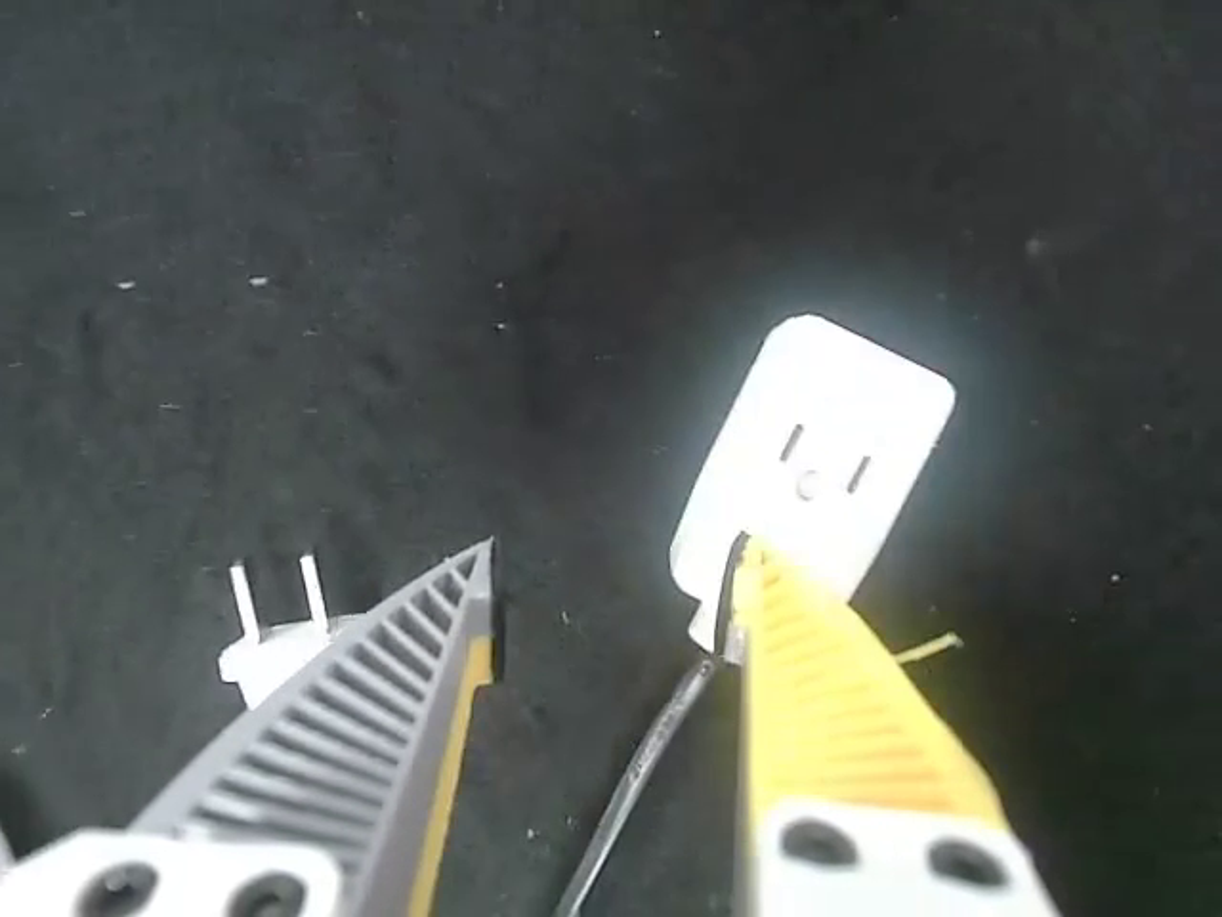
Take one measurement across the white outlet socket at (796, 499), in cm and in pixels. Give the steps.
True size ~ 3.6 cm
Edges: (707, 455), (883, 543)
Size in pixels = sqrt((883 - 707)**2 + (543 - 455)**2) = 197 px
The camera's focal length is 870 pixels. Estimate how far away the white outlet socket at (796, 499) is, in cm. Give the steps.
Distance = focal length * true size / size in pixels = 870 * 3.6 / 197 = 15.9 cm
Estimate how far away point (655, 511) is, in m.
0.164
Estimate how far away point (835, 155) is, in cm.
16.2
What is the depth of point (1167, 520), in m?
0.157
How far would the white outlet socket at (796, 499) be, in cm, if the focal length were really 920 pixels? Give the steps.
Distance = focal length * true size / size in pixels = 920 * 3.6 / 197 = 16.8 cm
